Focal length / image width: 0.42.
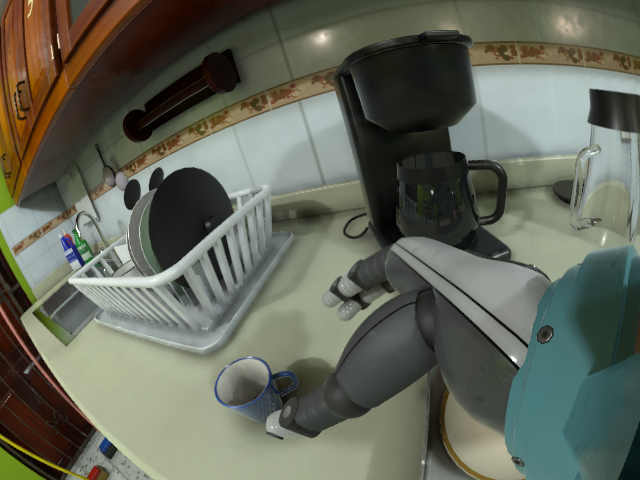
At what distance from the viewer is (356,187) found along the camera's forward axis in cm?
61.8

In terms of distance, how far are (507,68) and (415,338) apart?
24.91 inches

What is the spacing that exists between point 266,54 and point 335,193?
0.39 meters

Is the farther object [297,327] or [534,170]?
[534,170]

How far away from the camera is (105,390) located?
0.29 m

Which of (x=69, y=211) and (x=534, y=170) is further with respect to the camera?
(x=69, y=211)

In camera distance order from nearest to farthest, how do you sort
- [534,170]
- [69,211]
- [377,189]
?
1. [377,189]
2. [534,170]
3. [69,211]

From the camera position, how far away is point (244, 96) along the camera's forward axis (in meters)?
0.59

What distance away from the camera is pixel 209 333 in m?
0.38

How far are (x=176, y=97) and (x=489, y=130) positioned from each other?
0.75 m

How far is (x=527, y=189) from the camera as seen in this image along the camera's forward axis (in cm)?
49.0

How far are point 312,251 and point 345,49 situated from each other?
1.459 feet

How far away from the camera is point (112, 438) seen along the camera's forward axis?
21.3 centimetres

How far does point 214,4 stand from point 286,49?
201 millimetres

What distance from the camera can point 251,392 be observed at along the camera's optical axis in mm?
253

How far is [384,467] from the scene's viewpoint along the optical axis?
16.0 centimetres

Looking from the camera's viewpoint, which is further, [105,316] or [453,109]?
[105,316]

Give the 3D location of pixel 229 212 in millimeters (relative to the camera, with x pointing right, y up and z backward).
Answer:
(-185, 56, -524)

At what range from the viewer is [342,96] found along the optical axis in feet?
1.20

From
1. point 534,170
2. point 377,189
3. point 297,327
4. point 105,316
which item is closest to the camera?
point 297,327

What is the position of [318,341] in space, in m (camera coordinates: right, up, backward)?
(-0.002, -0.126, -0.316)

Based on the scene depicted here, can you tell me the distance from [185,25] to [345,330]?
0.67 metres

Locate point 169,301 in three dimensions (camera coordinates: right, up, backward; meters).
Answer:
(-0.201, -0.082, -0.312)
